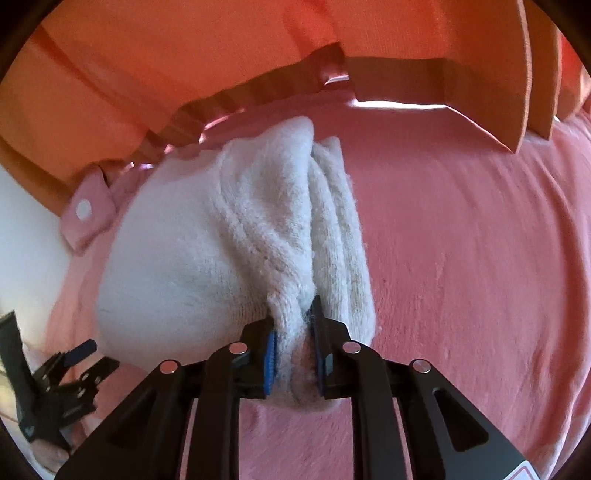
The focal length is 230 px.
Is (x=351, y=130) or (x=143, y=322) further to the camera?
(x=351, y=130)

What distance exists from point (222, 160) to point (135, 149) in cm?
28.8

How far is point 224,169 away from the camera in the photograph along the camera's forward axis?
189 millimetres

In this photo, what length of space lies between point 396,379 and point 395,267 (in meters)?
0.106

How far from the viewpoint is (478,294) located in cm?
12.5

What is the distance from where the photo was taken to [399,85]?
0.713 feet

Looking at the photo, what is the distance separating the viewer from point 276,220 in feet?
0.448

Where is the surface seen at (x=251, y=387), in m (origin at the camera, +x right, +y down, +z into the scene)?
(-0.014, 0.046, 0.065)

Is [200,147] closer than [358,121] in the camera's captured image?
No

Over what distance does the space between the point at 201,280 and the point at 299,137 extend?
0.137 m

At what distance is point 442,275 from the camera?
0.144 metres

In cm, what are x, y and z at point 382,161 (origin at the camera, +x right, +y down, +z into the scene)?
(9.3, -9.4, 21.7)

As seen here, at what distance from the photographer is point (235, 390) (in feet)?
0.199

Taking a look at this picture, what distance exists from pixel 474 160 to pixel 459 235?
10.7 cm

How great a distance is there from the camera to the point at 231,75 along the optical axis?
0.254 m

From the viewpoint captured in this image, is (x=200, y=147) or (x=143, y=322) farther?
(x=200, y=147)

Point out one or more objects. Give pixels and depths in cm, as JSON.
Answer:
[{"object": "pink blanket", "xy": [461, 258], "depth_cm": 14.3}, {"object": "white knitted sock", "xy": [229, 236], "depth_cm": 14.5}]

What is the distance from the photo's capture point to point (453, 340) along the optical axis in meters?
0.119
